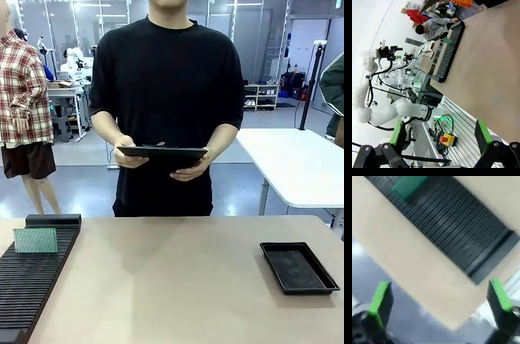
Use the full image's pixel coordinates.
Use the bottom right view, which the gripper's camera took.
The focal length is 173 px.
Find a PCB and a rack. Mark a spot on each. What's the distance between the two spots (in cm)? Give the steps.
PCB: pixel (413, 178), depth: about 43.1 cm
Rack: pixel (451, 228), depth: about 46.3 cm
Offset across the image: about 16.4 cm
Depth offset = 46.3 - 43.1 = 3.2 cm
Distance = sqrt(offset across the image^2 + depth offset^2) = sqrt(16.4^2 + 3.2^2) = 16.7 cm
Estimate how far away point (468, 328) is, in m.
1.255
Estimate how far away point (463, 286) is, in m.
0.475
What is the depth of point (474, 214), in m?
0.458
